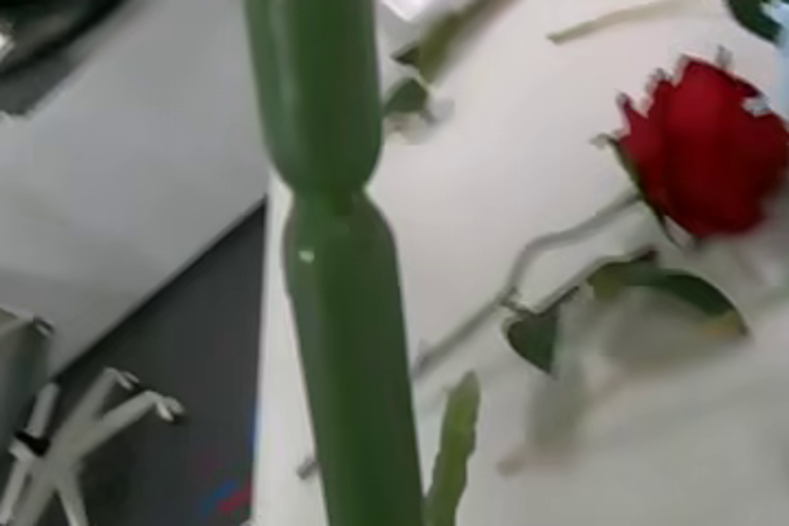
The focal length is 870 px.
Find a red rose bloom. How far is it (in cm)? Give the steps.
Location: (706, 150)
Edges: (668, 78), (752, 227)
Apparent size = sqrt((752 - 668)**2 + (227 - 78)**2) = 171 px
Physical size ~ 7.3 cm
Depth = focal length * physical size / apparent size = 870 * 7.3 / 171 = 37.1 cm
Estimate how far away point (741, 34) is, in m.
0.464
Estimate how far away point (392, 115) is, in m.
0.698
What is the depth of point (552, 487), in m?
0.365
